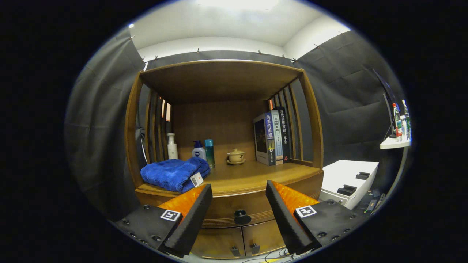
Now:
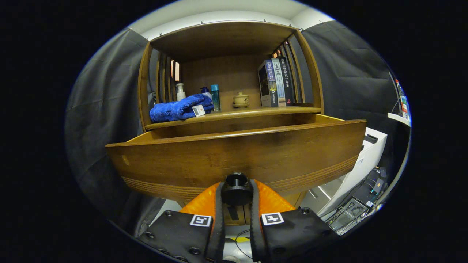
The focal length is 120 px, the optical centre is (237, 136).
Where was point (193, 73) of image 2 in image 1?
[185, 119]
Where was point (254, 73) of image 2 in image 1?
[249, 123]
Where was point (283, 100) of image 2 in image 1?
[280, 158]
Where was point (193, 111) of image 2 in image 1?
[191, 182]
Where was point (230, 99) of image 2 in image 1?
[224, 153]
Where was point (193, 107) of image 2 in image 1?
[192, 177]
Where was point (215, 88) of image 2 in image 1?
[210, 144]
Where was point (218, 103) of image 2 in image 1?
[212, 159]
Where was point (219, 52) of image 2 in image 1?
[214, 97]
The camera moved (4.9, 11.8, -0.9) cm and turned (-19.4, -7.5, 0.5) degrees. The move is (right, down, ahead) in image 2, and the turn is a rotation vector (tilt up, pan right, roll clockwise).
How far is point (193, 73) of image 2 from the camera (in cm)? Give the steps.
Match in image 1: (185, 119)
Lens distortion: too large to triangulate
Estimated depth ≈ 56.7 cm
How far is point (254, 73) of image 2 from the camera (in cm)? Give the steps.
Match in image 1: (249, 123)
Lens distortion: too large to triangulate
Estimated depth ≈ 59.1 cm
